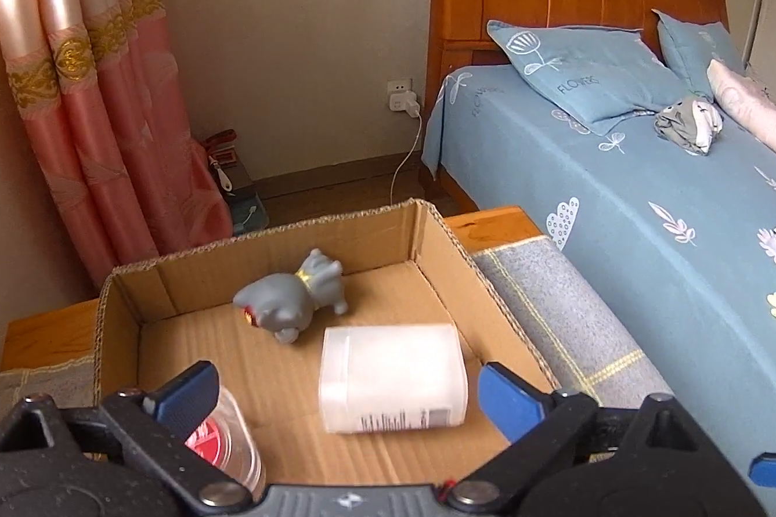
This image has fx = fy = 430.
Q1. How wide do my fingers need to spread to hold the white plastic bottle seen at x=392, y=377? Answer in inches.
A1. roughly 3.3 inches

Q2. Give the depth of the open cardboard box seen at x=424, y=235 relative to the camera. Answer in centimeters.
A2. roughly 34.3 centimeters

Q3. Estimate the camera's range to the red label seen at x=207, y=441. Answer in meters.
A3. roughly 0.209 meters

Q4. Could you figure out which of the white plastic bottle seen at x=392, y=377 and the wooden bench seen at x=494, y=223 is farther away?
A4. the wooden bench

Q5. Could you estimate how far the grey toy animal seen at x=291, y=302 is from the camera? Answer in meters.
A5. roughly 0.288 meters

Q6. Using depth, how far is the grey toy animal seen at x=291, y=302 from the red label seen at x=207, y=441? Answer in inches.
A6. roughly 4.4 inches

